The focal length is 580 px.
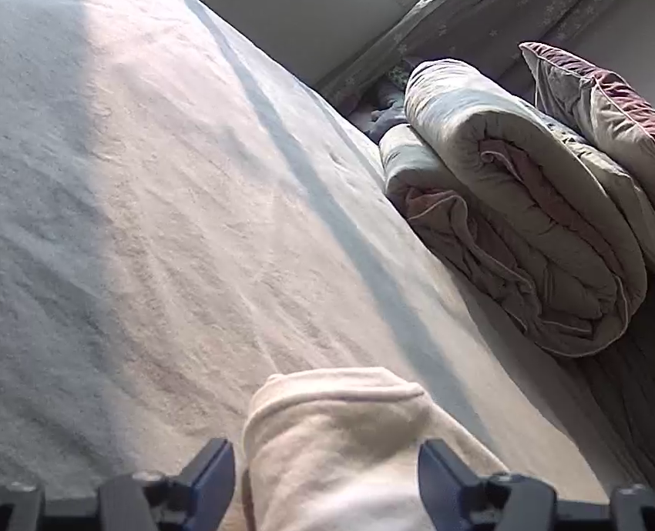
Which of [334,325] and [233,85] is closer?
[334,325]

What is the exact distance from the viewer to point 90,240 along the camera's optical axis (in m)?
0.228

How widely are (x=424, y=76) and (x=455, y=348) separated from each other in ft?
2.685

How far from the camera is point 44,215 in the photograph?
213 mm

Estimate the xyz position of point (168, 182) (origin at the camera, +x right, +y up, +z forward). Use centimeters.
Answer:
(-9.4, 5.0, 33.3)

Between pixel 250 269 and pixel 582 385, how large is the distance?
79.3 centimetres

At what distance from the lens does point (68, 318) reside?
7.25 inches

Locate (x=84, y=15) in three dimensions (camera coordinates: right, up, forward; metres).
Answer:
(-0.220, 0.234, 0.461)

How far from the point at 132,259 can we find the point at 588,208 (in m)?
0.820

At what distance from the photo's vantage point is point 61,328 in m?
0.178

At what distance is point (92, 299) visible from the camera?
0.201 meters

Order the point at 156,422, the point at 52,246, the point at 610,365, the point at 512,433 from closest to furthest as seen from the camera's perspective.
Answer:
the point at 156,422, the point at 52,246, the point at 512,433, the point at 610,365

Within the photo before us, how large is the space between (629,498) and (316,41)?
2291 millimetres

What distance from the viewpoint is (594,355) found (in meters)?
1.002

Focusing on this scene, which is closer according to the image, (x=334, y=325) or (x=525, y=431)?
(x=334, y=325)

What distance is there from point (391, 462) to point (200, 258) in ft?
0.492

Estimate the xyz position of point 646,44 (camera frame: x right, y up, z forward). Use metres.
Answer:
(1.199, 0.863, 1.828)

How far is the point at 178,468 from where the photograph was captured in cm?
17.2

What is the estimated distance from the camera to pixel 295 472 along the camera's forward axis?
17.2 centimetres

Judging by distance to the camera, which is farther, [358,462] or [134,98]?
[134,98]

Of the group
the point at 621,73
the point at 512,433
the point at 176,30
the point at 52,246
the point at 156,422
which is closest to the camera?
the point at 156,422

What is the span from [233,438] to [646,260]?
3.234ft

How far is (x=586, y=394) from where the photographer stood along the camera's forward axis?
2.971 ft
